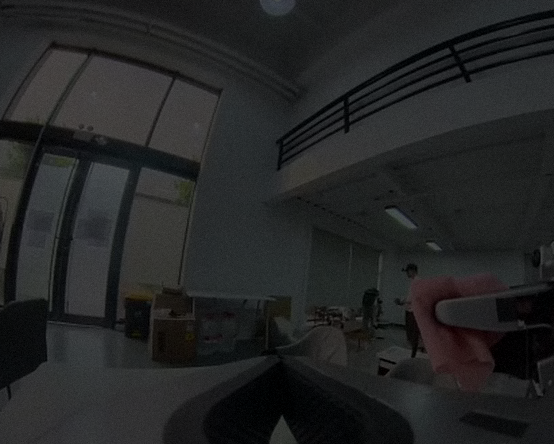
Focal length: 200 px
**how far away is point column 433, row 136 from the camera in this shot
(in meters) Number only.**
1.5

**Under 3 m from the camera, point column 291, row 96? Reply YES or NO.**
NO

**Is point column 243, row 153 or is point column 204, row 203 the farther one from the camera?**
point column 243, row 153

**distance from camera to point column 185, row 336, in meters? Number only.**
1.9

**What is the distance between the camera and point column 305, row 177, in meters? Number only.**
2.9

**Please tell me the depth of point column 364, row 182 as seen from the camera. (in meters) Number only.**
3.0

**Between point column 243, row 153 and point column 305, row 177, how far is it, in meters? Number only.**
1.4

